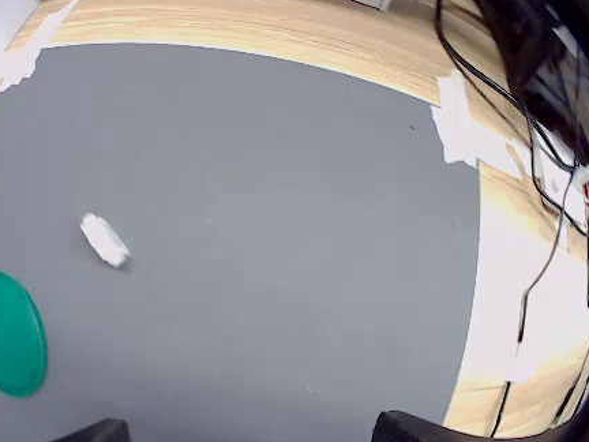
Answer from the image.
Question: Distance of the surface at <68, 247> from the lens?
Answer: 19.1 cm

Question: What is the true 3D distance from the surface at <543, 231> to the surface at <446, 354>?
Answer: 14.4 cm

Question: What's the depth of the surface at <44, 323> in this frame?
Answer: 17.7 cm

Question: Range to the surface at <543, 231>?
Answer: 23.5 cm

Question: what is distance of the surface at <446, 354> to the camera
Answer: 20.2 cm

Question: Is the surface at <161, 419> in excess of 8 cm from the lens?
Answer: Yep

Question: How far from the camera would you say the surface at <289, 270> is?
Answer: 20.3 cm

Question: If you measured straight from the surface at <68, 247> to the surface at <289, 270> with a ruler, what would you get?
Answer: 12.7 cm

